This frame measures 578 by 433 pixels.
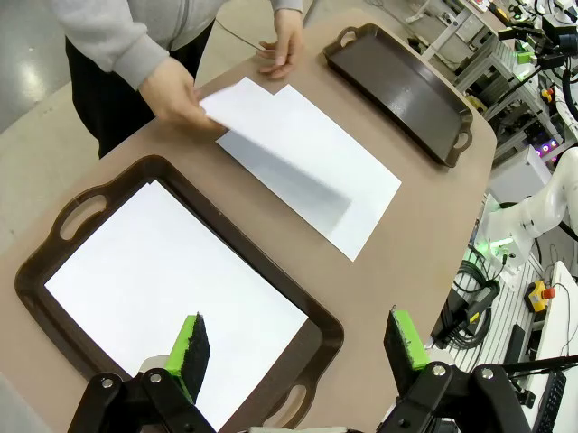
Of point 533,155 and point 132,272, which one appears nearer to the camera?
point 132,272

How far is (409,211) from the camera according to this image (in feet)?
1.955

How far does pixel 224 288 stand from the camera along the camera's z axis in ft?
1.399

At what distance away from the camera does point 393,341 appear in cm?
12.3

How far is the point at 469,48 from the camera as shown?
2919 millimetres

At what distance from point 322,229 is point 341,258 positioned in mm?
55

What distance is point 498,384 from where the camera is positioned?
0.248 ft

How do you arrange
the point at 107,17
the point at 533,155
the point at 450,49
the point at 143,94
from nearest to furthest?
the point at 107,17
the point at 143,94
the point at 533,155
the point at 450,49

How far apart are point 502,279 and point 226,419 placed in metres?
0.863

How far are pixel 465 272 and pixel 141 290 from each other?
776mm

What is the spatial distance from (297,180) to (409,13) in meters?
3.441

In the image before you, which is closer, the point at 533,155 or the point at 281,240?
the point at 281,240

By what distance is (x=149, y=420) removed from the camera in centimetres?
8.8

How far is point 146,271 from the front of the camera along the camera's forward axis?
0.398 meters

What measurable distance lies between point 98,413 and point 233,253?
377 mm

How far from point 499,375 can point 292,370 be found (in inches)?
14.89

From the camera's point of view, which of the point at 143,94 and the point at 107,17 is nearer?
the point at 107,17

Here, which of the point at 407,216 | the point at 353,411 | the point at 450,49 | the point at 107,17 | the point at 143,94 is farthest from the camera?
the point at 450,49

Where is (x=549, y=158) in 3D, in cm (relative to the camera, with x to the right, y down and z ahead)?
(190.0, -44.8, 179.8)

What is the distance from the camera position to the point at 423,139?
64.1cm

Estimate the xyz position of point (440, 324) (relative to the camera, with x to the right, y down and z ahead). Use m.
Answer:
(0.364, 0.251, 0.697)

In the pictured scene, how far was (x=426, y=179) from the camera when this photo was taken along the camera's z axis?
644mm

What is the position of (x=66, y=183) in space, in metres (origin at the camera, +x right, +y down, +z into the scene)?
(-1.031, -0.169, 1.265)
